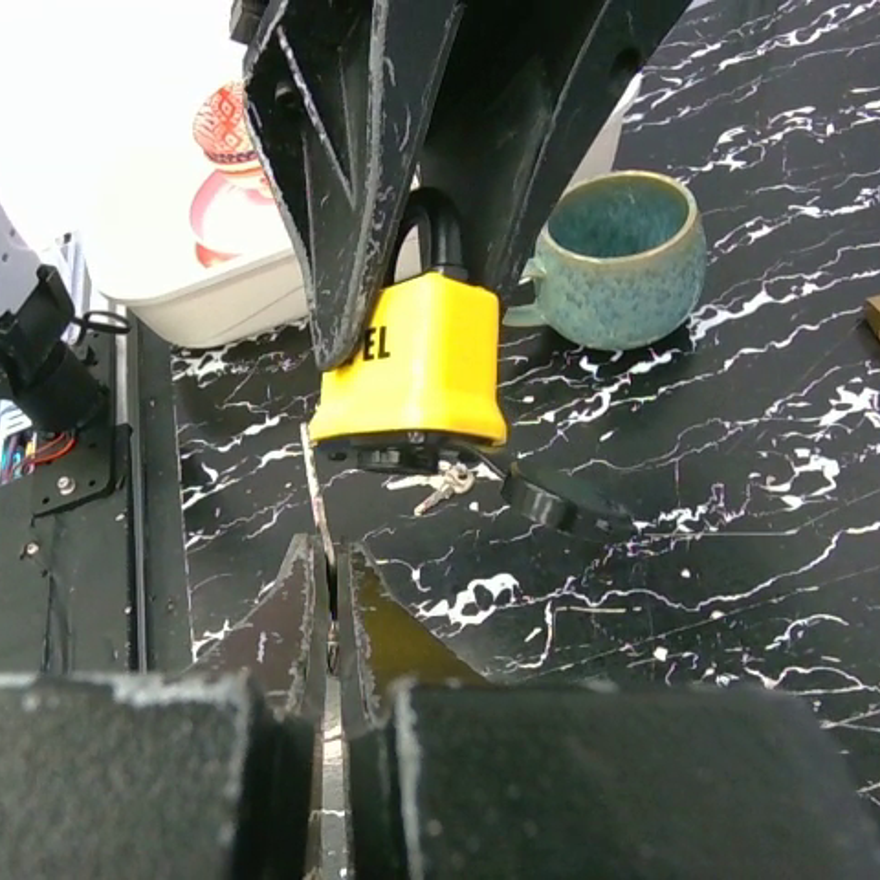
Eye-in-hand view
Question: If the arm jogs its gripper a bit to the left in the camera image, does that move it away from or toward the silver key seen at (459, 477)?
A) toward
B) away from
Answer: B

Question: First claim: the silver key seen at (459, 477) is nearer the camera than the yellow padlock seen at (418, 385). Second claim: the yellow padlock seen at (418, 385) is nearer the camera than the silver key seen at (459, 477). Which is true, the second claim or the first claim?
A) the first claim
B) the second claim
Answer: B

